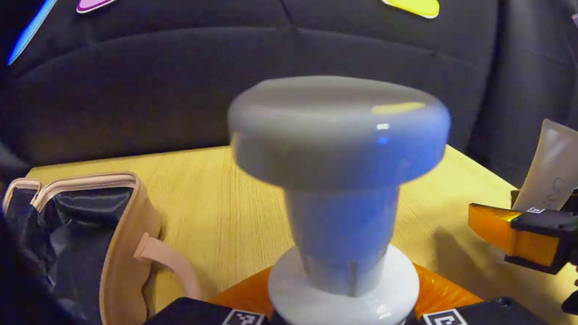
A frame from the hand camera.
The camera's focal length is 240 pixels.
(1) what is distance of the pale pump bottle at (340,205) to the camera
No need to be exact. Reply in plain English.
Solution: The depth is 0.05 m.
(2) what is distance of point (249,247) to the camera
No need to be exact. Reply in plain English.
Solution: The depth is 0.24 m.
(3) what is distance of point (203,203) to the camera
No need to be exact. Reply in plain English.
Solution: The depth is 0.30 m.
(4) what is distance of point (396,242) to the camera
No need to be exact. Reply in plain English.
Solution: The depth is 0.23 m.
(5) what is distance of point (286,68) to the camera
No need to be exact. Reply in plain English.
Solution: The depth is 0.36 m.
